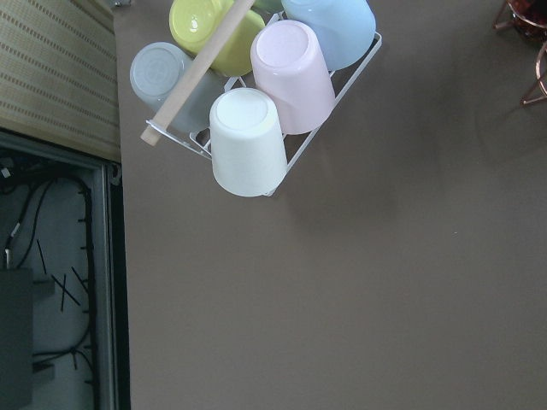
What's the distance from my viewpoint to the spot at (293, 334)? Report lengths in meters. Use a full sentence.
From the viewpoint of this photo, the spot at (293, 334) is 0.499 meters away.
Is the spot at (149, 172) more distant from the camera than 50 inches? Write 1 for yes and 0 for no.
0
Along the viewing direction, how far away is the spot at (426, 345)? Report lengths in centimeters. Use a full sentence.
Looking through the camera, the spot at (426, 345) is about 44.9 centimeters away.
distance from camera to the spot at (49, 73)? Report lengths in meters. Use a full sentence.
The camera sees the spot at (49, 73) at a depth of 0.683 meters.
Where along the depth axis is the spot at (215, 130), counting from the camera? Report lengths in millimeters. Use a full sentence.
Seen from the camera, the spot at (215, 130) lies at a depth of 322 millimeters.
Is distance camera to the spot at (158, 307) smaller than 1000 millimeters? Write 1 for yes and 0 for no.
1
